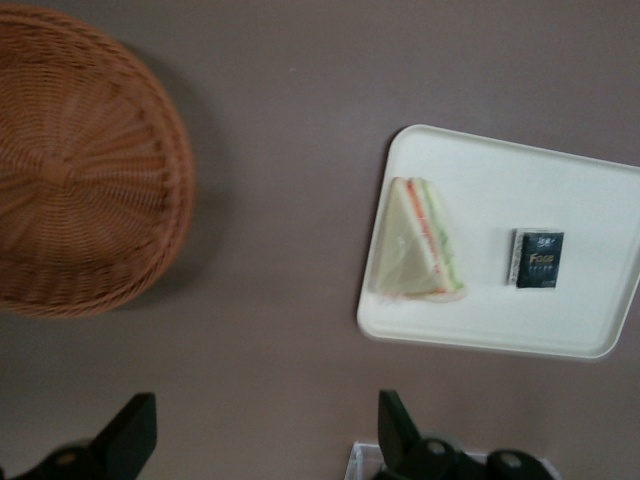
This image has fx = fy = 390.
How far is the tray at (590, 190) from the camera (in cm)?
51.1
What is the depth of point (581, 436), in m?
0.58
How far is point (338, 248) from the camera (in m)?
0.48
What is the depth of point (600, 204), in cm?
50.2
